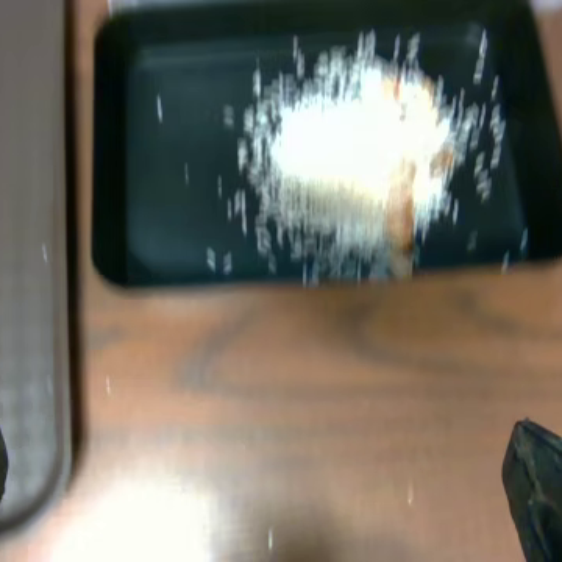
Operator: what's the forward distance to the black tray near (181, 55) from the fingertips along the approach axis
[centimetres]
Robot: 30.8
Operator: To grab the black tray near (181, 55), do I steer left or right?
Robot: left
